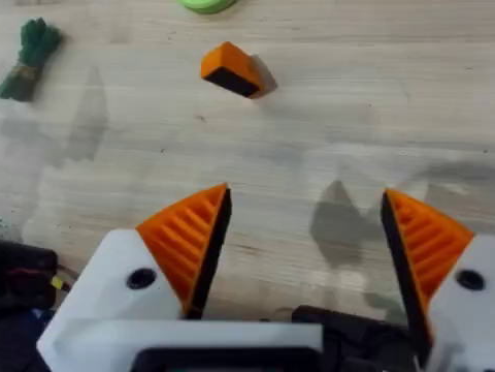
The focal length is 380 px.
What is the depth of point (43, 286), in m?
0.446
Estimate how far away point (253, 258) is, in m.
0.371
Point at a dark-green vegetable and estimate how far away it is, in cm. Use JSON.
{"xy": [25, 60], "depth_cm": 42.9}
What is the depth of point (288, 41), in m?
0.355
